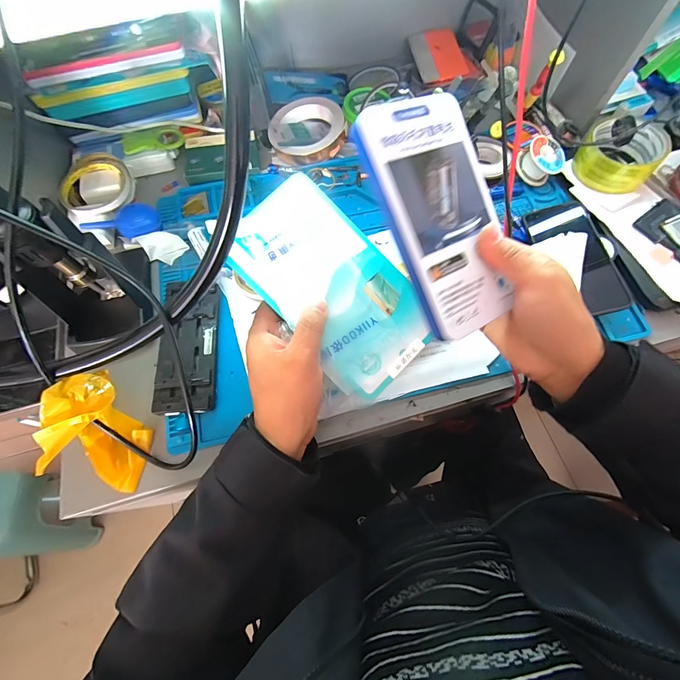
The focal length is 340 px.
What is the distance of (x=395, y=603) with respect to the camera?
0.311 metres

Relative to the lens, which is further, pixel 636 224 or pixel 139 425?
pixel 636 224

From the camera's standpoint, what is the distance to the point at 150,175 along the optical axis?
1.596ft

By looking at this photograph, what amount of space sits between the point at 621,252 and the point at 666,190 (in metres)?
0.113

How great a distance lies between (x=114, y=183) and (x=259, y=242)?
324 mm

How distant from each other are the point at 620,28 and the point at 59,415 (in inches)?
27.75

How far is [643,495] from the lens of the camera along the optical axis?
0.860 feet

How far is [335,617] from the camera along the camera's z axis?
23.8 centimetres

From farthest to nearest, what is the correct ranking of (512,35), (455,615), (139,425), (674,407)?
(512,35)
(139,425)
(455,615)
(674,407)

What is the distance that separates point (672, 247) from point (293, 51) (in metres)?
0.602

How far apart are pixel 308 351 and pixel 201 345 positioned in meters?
0.173

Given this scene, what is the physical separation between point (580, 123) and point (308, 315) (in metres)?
0.498

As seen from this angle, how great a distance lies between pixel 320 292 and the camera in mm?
286

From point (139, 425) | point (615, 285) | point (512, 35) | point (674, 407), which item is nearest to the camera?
point (674, 407)

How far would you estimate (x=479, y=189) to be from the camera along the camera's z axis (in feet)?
0.859

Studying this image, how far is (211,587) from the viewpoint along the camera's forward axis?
9.47 inches

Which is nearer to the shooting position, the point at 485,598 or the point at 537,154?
the point at 485,598

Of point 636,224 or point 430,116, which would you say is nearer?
point 430,116

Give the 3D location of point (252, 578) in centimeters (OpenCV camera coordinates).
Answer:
(-6.7, 18.3, 26.2)

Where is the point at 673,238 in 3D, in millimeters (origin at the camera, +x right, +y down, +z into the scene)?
(396, -120, 397)

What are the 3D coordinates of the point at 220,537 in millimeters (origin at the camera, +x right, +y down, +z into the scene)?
(-86, 142, 245)

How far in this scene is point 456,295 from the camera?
24.8cm

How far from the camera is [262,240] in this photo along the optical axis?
0.932ft
